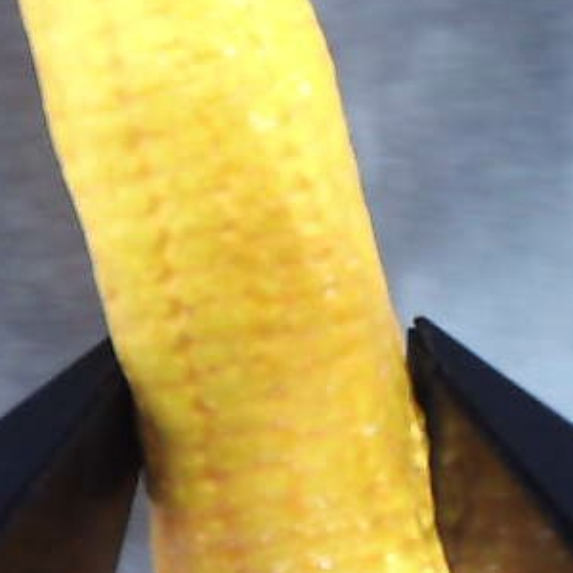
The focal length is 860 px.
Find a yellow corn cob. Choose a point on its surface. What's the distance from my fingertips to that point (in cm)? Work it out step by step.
Where the fingertips would meet: pixel (279, 348), depth ≈ 13.3 cm
Yellow corn cob: pixel (178, 42), depth ≈ 10.9 cm
Forward = object depth - fingertip depth = 10.9 - 13.3 = -2.4 cm
Right of the fingertips ≈ -1.3 cm
Down from the fingertips ≈ -4.3 cm
Distance = √(forward² + right² + down²) = √((-2.4)² + (-1.3)² + (-4.3)²) = 5.1 cm
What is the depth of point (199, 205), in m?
0.111
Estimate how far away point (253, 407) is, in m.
0.112
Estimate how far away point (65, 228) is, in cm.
15.1
